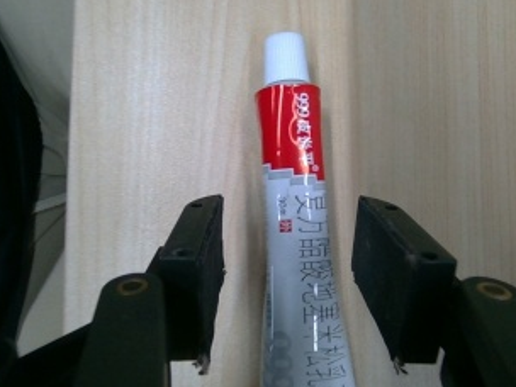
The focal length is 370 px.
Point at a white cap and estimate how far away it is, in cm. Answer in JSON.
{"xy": [286, 63], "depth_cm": 11.4}
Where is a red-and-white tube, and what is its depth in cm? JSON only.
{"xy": [306, 350], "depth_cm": 11.3}
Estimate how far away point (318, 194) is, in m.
0.112
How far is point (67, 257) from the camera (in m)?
0.132
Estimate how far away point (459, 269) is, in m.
0.125
